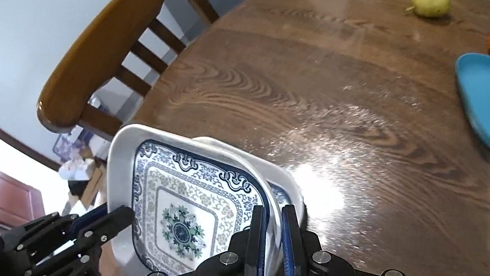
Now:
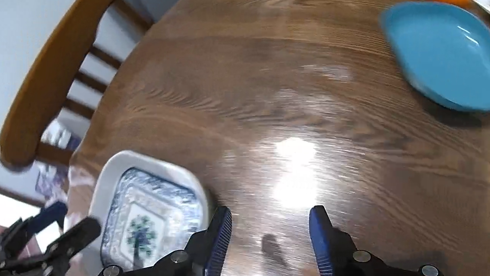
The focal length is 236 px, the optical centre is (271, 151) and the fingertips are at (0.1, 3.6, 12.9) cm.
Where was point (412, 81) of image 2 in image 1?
[470, 123]
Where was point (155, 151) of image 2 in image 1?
[228, 140]
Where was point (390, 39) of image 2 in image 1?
[460, 84]
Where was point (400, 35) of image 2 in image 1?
[468, 82]
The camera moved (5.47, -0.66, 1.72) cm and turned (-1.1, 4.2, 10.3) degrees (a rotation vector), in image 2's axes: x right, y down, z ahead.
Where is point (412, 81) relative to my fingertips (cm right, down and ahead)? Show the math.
Same point in image 1: (470, 123)
Lens distortion: too large to triangulate
Estimated depth ≈ 15.8 cm
Right of the camera ≈ 11.2 cm
Down from the camera ≈ -5.6 cm
Offset = (right, down, depth) − fingertips = (11.2, -5.6, 15.8) − (0.1, 3.6, 12.9) = (11.1, -9.2, 2.9) cm
If I closed now, would that point be between the fingertips? no
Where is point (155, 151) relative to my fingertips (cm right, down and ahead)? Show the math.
Same point in image 1: (228, 140)
Lens distortion: too large to triangulate
Estimated depth ≈ 22.5 cm
Right of the camera ≈ -12.1 cm
Down from the camera ≈ 0.0 cm
Offset = (right, down, depth) − fingertips = (-12.1, 0.0, 22.5) − (0.1, 3.6, 12.9) = (-12.2, -3.6, 9.6) cm
If I closed now, would that point be between the fingertips? no
